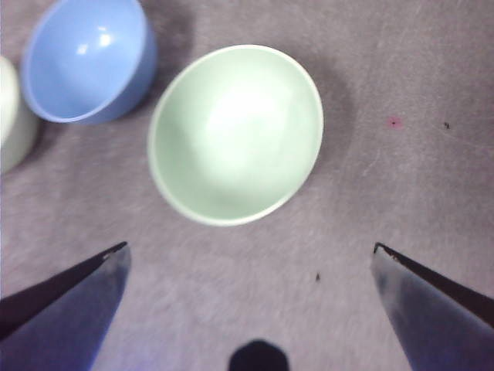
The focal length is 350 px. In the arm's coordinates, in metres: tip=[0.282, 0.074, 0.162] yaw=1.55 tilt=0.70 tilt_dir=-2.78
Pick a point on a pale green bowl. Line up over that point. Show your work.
Pale green bowl: pixel (235, 131)
Spot straight below the gripper: (307, 266)
Gap right in the image ≈ -0.058 m
Gap up in the image ≈ 0.115 m
Image right, in the arm's axes = (cos(yaw), sin(yaw)) = (cos(1.55), sin(1.55)) = (0.021, 1.000)
Image up, in the arm's axes = (-sin(yaw), cos(yaw)) = (-1.000, 0.021)
Move = gap right × image right + gap up × image up = -0.058 × (0.021, 1.000) + 0.115 × (-1.000, 0.021) = (-0.116, -0.056) m
Goal = tip + move = (0.282, 0.074) + (-0.116, -0.056) = (0.166, 0.018) m
Distance to move = √((-0.116)² + (-0.056)²) = 0.129 m
Lined up before moving (within 0.02 m)? 0.129 ≥ 0.02, so no
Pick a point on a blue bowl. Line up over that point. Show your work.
Blue bowl: pixel (89, 59)
Spot straight below the gripper: (307, 266)
Gap right in the image ≈ -0.222 m
Gap up in the image ≈ 0.213 m
Image right, in the arm's axes = (cos(yaw), sin(yaw)) = (cos(1.55), sin(1.55)) = (0.021, 1.000)
Image up, in the arm's axes = (-sin(yaw), cos(yaw)) = (-1.000, 0.021)
Move = gap right × image right + gap up × image up = -0.222 × (0.021, 1.000) + 0.213 × (-1.000, 0.021) = (-0.218, -0.218) m
Goal = tip + move = (0.282, 0.074) + (-0.218, -0.218) = (0.064, -0.144) m
Distance to move = √((-0.218)² + (-0.218)²) = 0.308 m
Lined up before moving (within 0.02 m)? 0.308 ≥ 0.02, so no
